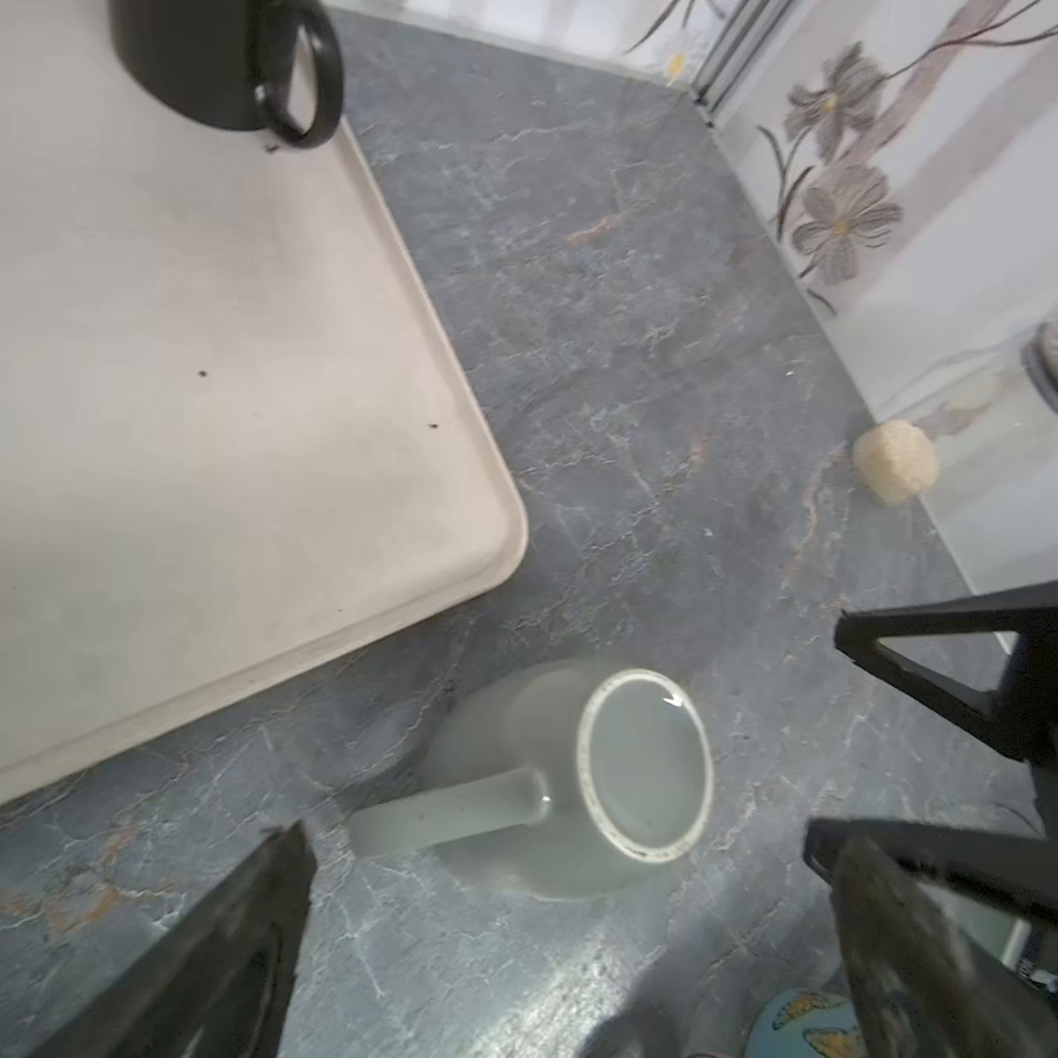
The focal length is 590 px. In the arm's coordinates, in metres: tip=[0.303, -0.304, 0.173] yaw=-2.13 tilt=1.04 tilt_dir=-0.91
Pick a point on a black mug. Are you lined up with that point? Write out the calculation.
Black mug: pixel (208, 53)
Going straight down, the gripper lands at: (350, 859)
Gap right in the picture ≈ -0.121 m
Gap up in the picture ≈ 0.308 m
Picture right, in the arm's axes = (cos(yaw), sin(yaw)) = (cos(-2.13), sin(-2.13)) = (-0.531, -0.848)
Picture up, in the arm's axes = (-sin(yaw), cos(yaw)) = (0.848, -0.531)
Move = gap right × picture right + gap up × picture up = -0.121 × (-0.531, -0.848) + 0.308 × (0.848, -0.531) = (0.325, -0.061) m
Target = tip + move = (0.303, -0.304) + (0.325, -0.061) = (0.628, -0.365) m
Length of the move = √(0.325² + (-0.061)²) = 0.331 m
Lined up (within 0.02 m)? 0.331 ≥ 0.02, so no
